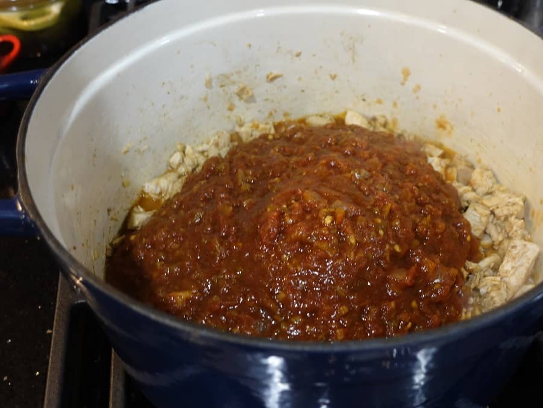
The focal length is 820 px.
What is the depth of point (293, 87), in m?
0.52
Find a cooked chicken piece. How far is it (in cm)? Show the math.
Pixel: (517, 264)
Opposite edges: (508, 292), (527, 241)
Span in the image = sqrt((527 - 508)**2 + (292 - 241)**2) = 54 px
True span ~ 2.9 cm
Distance = focal length * true span / span in the image = 820 * 2.9 / 54 = 44.0 cm
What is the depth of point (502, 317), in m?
0.31
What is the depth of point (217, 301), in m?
0.40
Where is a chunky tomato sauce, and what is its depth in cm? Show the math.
Pixel: (306, 240)
Opposite edges: (109, 257), (467, 228)
Span in the image = sqrt((467 - 109)**2 + (257 - 228)**2) = 359 px
True span ~ 18.5 cm
Distance = focal length * true span / span in the image = 820 * 18.5 / 359 = 42.3 cm
